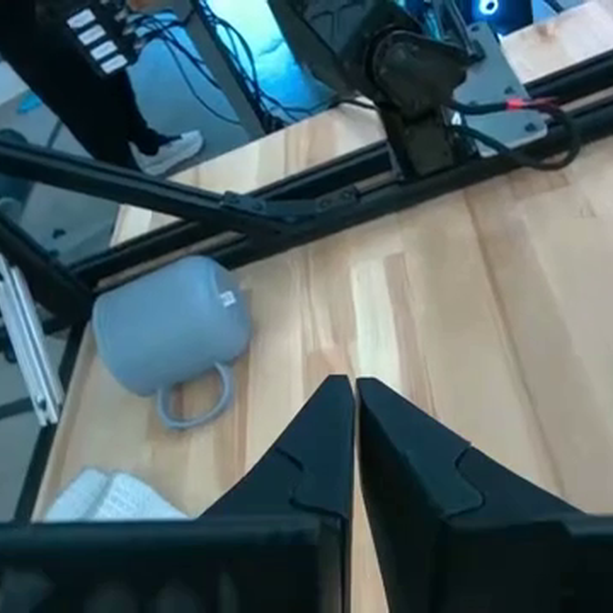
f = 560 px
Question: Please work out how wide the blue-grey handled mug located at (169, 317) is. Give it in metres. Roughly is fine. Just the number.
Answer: 0.10

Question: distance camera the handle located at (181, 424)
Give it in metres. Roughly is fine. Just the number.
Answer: 0.41

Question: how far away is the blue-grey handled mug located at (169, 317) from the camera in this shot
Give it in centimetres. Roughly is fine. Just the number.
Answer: 38

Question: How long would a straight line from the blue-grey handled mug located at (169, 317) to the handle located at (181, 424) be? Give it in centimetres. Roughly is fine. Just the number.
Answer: 8

